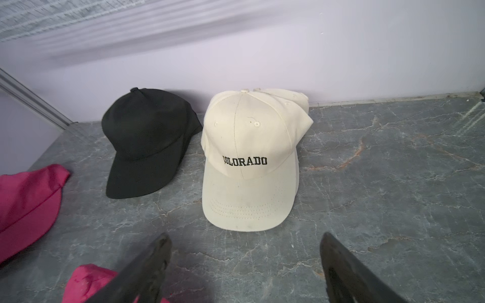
If motion from the black cap located at column 150, row 123's position to the brim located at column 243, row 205's position continued one more equal step, would it end up to the left or right of the brim?
Answer: right
Trimming a strip off just one side edge, which side, left or right, would you crop to cut out the black cap located at column 150, row 123 but keep the brim?
Answer: left
